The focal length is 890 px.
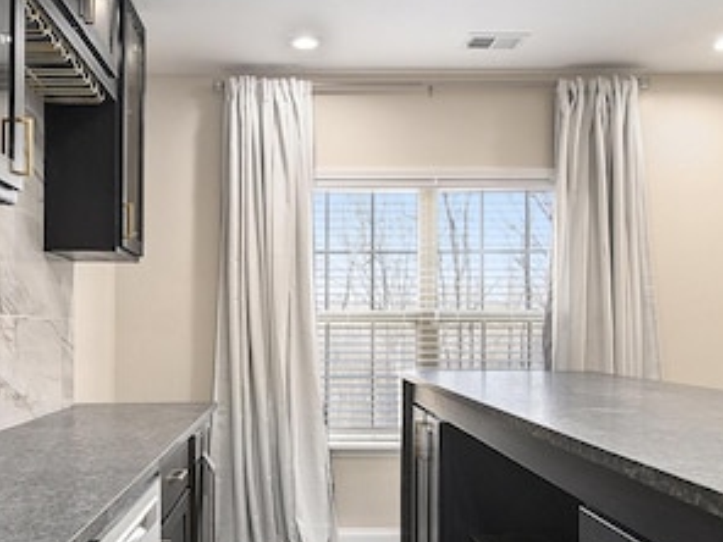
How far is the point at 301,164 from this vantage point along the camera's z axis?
4650 mm

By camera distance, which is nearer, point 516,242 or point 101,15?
point 101,15

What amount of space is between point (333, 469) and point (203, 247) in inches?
54.5

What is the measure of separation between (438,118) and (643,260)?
130cm

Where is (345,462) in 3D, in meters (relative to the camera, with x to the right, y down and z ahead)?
(-0.09, 1.04, 4.73)

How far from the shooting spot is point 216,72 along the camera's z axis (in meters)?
4.75

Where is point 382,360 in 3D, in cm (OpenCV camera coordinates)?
(11, 49, 484)

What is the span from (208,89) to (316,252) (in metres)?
1.04

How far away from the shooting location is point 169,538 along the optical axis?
2.33m

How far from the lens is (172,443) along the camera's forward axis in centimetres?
236

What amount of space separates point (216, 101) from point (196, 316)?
1.15 metres

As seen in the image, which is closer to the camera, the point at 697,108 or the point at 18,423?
the point at 18,423

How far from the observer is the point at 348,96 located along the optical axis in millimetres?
4835

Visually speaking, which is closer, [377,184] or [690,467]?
[690,467]

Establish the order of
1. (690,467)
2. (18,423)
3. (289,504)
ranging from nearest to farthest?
(690,467), (18,423), (289,504)

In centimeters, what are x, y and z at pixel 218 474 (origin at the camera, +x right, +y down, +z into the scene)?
(-75, 107, 452)

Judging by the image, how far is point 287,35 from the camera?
4238 mm

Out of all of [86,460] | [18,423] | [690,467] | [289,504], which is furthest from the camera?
[289,504]

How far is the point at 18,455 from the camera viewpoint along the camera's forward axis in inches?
82.1

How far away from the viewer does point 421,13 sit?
4.01m

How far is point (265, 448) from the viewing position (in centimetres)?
448

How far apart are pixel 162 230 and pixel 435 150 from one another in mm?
1523

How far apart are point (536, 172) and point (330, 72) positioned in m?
1.21
